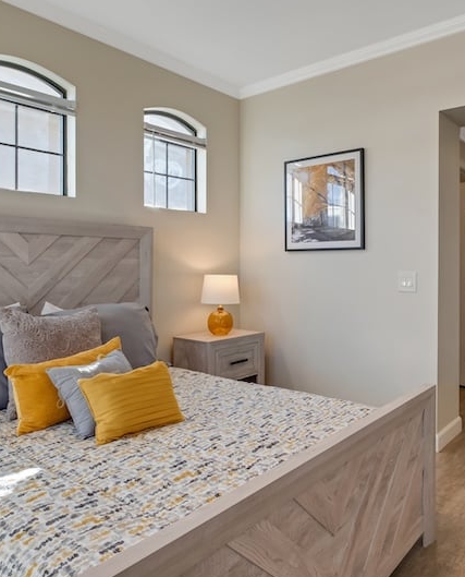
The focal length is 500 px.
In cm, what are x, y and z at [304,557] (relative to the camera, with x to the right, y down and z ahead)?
(20, 76, 139)

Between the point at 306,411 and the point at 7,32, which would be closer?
the point at 306,411

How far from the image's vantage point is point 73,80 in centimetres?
319

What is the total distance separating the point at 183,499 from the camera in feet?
4.60

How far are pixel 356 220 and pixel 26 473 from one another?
284 centimetres

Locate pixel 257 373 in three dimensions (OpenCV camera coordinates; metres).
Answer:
(0.20, 0.68, 3.96)

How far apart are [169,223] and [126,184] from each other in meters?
0.46

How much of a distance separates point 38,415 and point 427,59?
3.18 meters

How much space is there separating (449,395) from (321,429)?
78.7 inches

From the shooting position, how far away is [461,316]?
5186mm

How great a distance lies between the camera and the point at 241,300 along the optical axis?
443cm

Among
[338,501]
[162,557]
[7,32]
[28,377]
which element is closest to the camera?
[162,557]

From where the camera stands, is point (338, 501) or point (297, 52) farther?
point (297, 52)

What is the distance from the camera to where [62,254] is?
3.06 m

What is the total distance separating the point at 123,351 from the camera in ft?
8.70

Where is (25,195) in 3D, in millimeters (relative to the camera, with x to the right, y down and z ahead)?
(-1223, -547, 2955)

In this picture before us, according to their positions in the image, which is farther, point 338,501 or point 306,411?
point 306,411

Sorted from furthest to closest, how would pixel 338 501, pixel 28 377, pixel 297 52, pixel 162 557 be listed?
pixel 297 52 → pixel 28 377 → pixel 338 501 → pixel 162 557

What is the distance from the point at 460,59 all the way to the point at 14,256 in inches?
118

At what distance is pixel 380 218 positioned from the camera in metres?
3.56

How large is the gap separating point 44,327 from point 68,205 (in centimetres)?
110

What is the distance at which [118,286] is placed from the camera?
3.36 metres

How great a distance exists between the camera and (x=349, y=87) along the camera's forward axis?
3696 millimetres
